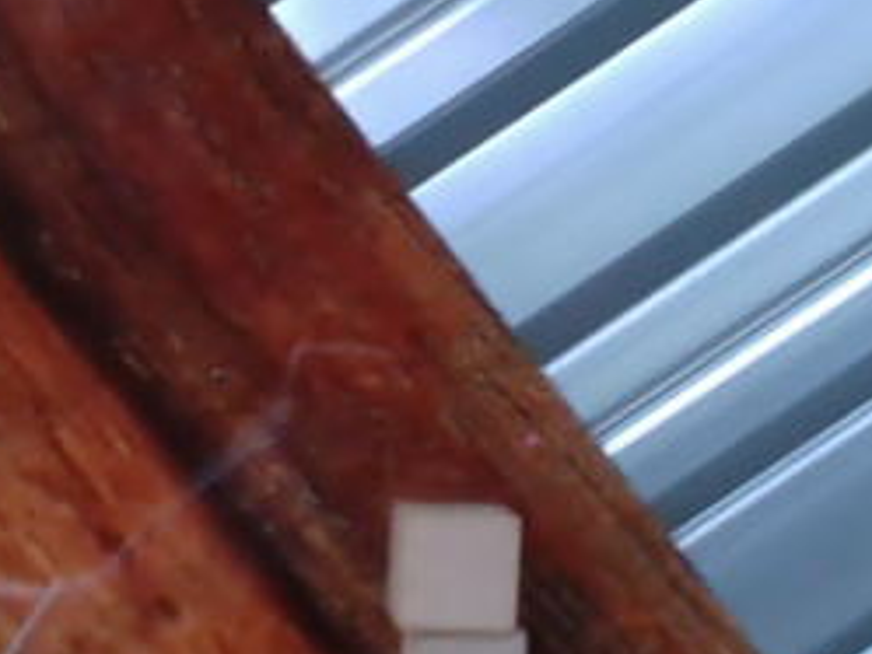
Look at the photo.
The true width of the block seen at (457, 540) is 0.022 m.
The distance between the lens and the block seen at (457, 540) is 0.263 m.
